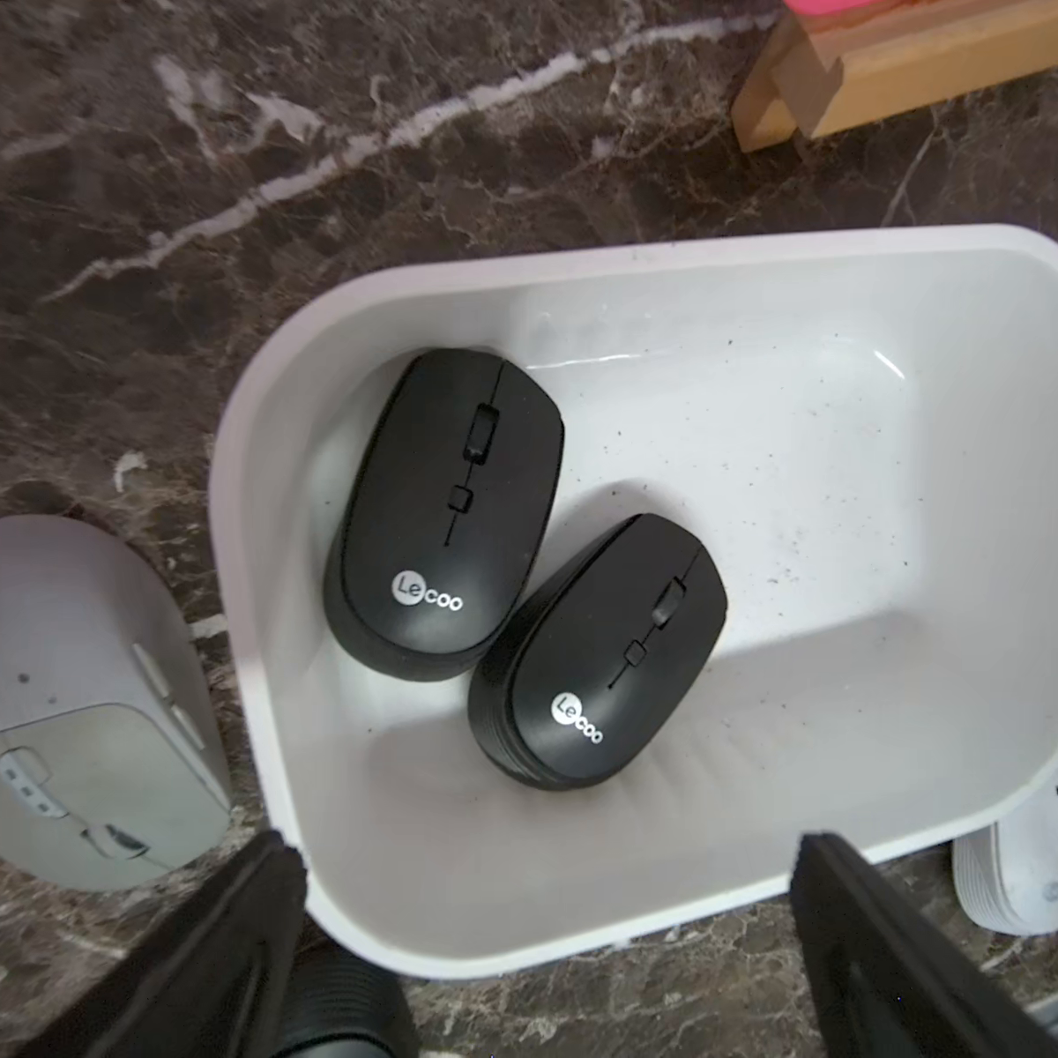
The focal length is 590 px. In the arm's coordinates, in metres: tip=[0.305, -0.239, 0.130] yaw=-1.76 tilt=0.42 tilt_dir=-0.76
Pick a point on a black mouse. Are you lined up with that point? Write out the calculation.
Black mouse: pixel (434, 548)
Where the gripper would land: (478, 669)
Offset right in the picture ≈ -0.013 m
Offset up in the picture ≈ 0.035 m
Picture right, in the arm's axes = (cos(yaw), sin(yaw)) = (cos(-1.76), sin(-1.76)) = (-0.188, -0.982)
Picture up, in the arm's axes = (-sin(yaw), cos(yaw)) = (0.982, -0.188)
Move = offset right × picture right + offset up × picture up = -0.013 × (-0.188, -0.982) + 0.035 × (0.982, -0.188) = (0.037, 0.006) m
Goal = tip + move = (0.305, -0.239) + (0.037, 0.006) = (0.342, -0.233) m
Length of the move = √(0.037² + 0.006²) = 0.037 m
Lined up (within 0.02 m)? 0.037 ≥ 0.02, so no
